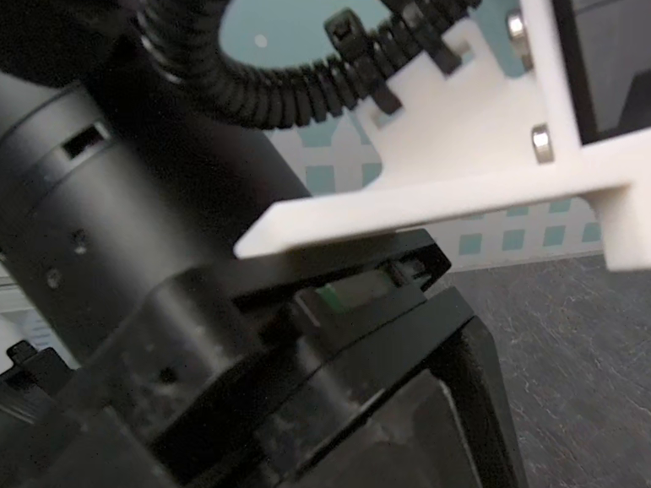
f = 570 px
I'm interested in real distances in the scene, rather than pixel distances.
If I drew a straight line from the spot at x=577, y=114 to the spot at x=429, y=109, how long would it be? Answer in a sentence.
The straight-line distance between the spot at x=577, y=114 and the spot at x=429, y=109 is 0.027 m.
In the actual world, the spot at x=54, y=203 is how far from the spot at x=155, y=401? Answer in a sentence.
As the crow flies, the spot at x=54, y=203 to the spot at x=155, y=401 is 0.042 m.
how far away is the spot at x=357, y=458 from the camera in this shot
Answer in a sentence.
Looking through the camera, the spot at x=357, y=458 is about 0.100 m away.
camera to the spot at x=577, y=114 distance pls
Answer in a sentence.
From the viewpoint of this photo, the spot at x=577, y=114 is 0.087 m away.
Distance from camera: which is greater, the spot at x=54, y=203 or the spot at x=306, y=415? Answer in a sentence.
Of the spot at x=54, y=203 and the spot at x=306, y=415, the more distant from the viewpoint is the spot at x=54, y=203.
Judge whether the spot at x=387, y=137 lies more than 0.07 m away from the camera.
Yes.
